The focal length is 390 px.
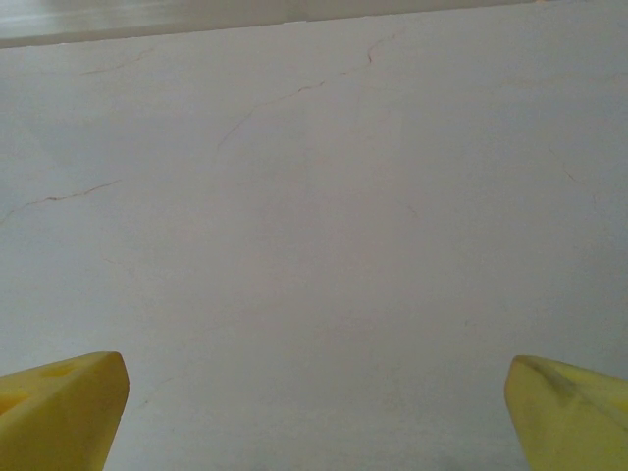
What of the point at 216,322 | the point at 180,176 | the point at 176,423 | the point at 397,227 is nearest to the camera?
the point at 176,423

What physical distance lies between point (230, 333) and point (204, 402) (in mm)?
32

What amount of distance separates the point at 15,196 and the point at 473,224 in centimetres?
29.3

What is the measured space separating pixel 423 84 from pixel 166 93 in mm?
206

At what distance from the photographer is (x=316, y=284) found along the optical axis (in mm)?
190

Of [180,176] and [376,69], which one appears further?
[376,69]

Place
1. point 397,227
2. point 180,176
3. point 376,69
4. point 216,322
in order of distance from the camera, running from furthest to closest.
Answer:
point 376,69 > point 180,176 > point 397,227 > point 216,322

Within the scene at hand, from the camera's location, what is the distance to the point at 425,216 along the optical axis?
0.21m

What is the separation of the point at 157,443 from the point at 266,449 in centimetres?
4.5

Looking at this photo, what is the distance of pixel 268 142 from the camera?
0.26m

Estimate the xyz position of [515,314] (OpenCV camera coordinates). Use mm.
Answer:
(90, 35, 168)

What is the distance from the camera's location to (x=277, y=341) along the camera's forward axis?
17.4 centimetres

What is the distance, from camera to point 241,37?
36.6 cm

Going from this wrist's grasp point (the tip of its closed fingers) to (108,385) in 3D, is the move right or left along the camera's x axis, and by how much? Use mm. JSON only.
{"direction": "left", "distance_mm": 48}

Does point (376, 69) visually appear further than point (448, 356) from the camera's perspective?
Yes

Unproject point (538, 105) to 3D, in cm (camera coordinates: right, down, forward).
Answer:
(15.0, -8.6, 25.3)

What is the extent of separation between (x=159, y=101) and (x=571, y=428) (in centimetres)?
33.0

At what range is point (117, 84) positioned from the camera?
338 millimetres

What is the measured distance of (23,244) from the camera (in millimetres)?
231

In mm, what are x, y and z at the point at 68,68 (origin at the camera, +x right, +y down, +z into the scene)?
(-237, -163, 371)

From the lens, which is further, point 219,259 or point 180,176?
point 180,176

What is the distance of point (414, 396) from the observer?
0.15 metres

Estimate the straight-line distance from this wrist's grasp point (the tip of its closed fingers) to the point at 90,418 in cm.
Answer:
5.0

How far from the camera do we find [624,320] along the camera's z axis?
0.16 meters

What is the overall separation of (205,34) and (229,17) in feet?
0.13

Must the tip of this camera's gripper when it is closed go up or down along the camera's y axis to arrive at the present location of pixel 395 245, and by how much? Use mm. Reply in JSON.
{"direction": "up", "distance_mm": 28}

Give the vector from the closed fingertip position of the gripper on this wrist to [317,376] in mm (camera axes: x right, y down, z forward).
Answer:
(1, 26, 68)
